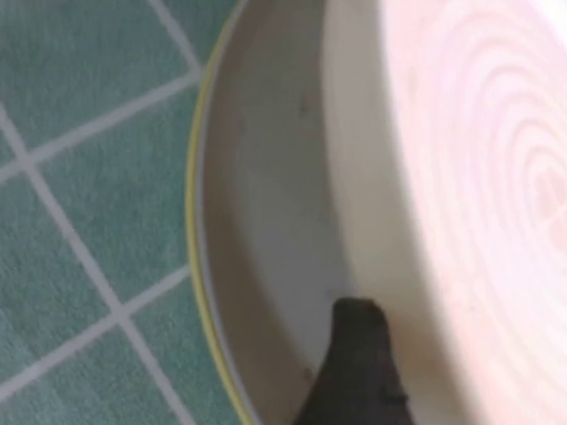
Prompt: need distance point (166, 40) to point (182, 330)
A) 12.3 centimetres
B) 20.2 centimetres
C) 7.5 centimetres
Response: C) 7.5 centimetres

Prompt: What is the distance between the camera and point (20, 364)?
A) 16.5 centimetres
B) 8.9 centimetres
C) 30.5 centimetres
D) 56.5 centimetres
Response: A) 16.5 centimetres

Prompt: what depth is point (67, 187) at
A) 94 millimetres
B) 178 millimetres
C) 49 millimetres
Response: B) 178 millimetres

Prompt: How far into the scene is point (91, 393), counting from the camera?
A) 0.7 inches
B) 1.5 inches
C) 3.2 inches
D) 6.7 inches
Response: D) 6.7 inches

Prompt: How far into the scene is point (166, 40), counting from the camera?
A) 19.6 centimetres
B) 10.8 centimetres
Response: A) 19.6 centimetres

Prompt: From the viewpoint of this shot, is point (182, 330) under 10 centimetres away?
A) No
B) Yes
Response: A) No

